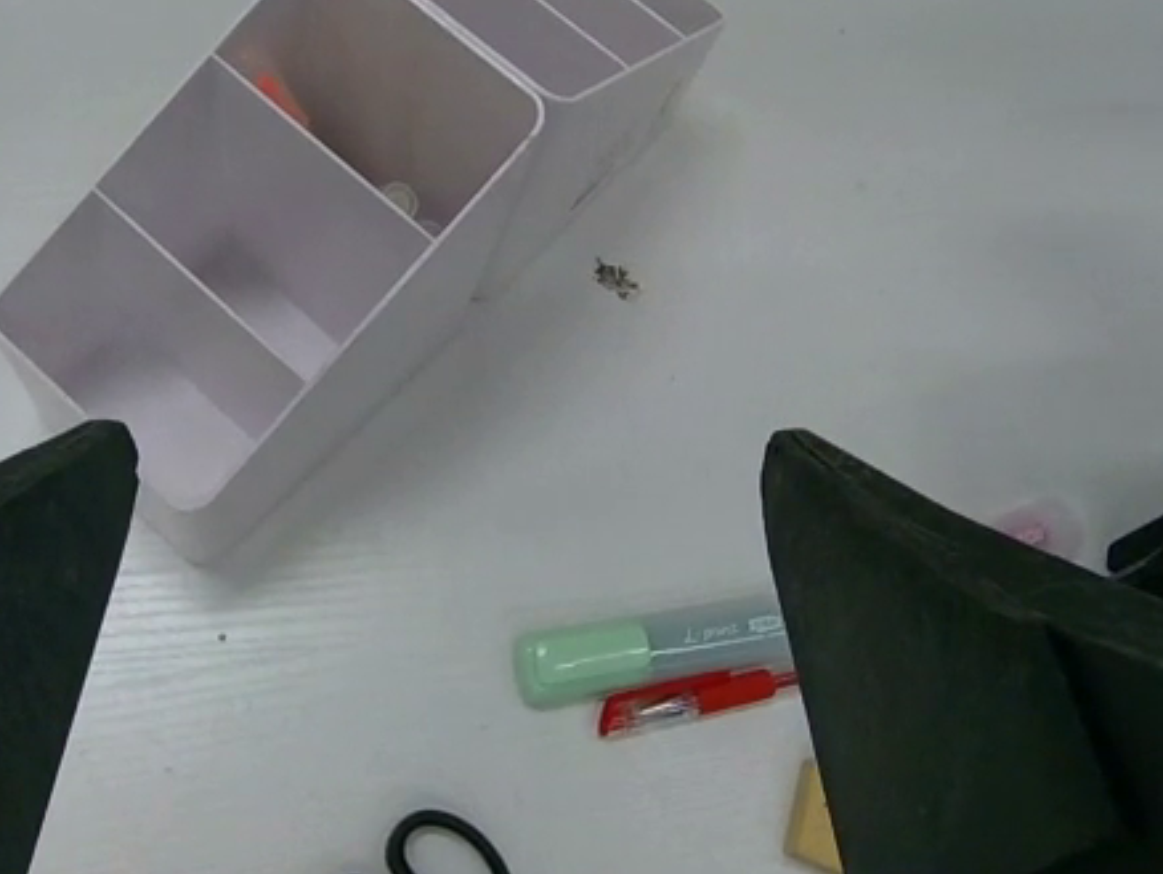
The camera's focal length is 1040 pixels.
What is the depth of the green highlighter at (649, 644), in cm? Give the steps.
Real size ~ 2.2 cm
Edges: (645, 618), (655, 683)
Apparent size = sqrt((655 - 645)**2 + (683 - 618)**2) = 66 px
Depth = focal length * real size / apparent size = 1040 * 2.2 / 66 = 34.7 cm
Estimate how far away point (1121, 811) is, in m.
0.066
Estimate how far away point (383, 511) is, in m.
0.378
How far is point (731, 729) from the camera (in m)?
0.363
